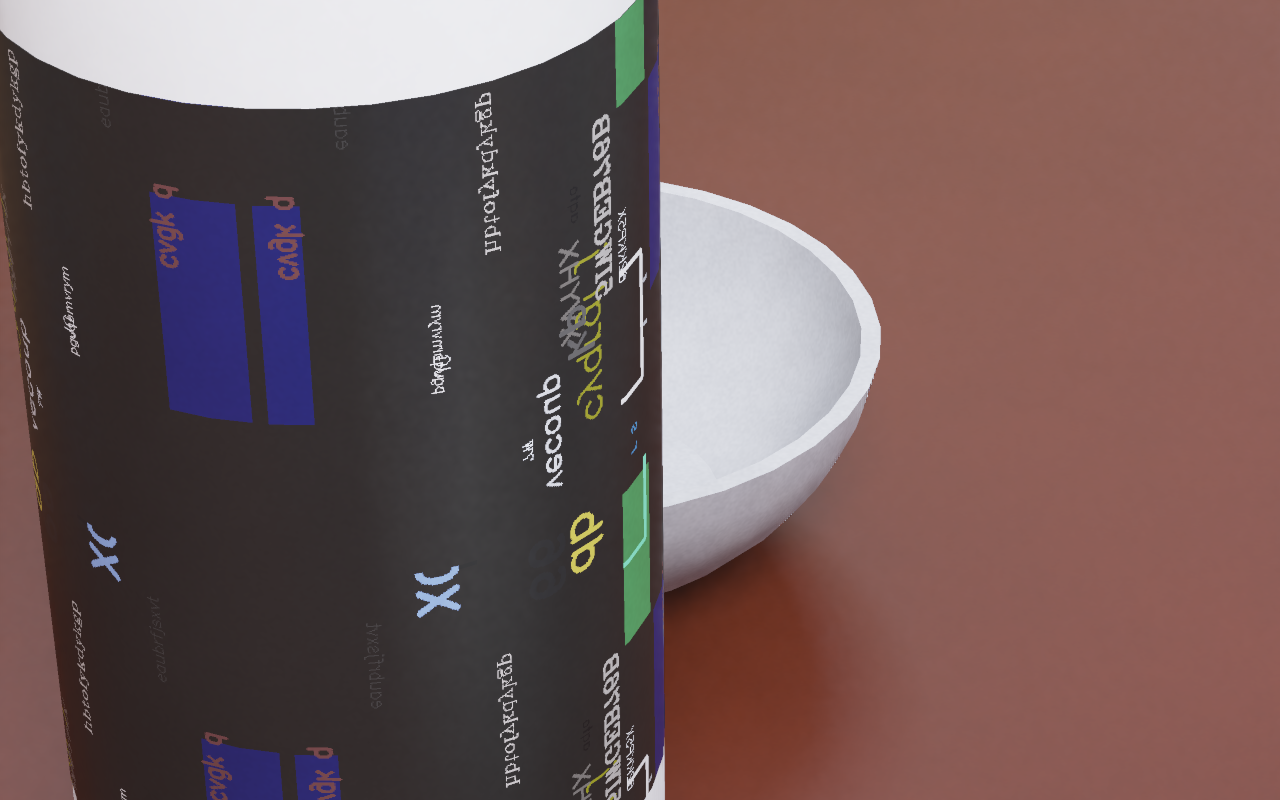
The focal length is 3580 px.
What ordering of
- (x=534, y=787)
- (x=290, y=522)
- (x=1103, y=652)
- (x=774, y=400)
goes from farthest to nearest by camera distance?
(x=774, y=400), (x=1103, y=652), (x=534, y=787), (x=290, y=522)

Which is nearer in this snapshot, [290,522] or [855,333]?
[290,522]

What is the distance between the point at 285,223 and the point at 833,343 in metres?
0.20

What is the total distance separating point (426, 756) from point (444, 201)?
0.239 ft

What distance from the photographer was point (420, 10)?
36.6 cm

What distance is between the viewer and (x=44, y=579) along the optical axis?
56.0cm

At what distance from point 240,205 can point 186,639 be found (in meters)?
0.06

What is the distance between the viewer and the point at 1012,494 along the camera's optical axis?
1.895 feet

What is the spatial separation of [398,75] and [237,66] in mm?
17

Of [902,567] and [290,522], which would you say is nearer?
[290,522]

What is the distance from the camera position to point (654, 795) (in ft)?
1.49

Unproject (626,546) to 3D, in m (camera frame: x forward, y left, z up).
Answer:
(0.423, 0.002, -0.017)

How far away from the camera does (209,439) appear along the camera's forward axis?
393 millimetres

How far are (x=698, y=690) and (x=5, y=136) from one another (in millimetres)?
175

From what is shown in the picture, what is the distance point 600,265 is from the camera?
0.40 meters

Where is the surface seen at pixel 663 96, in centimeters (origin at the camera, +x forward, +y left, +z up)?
(69.7, -0.5, 5.9)

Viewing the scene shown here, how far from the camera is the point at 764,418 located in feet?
1.89

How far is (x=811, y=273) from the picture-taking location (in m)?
0.57

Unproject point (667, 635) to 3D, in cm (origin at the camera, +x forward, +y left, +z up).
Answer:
(54.6, -0.4, -3.6)

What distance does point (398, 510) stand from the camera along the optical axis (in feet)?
1.30

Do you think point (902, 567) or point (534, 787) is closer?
point (534, 787)

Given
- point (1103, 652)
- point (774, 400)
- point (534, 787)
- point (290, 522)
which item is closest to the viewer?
point (290, 522)

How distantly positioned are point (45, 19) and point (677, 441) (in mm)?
225
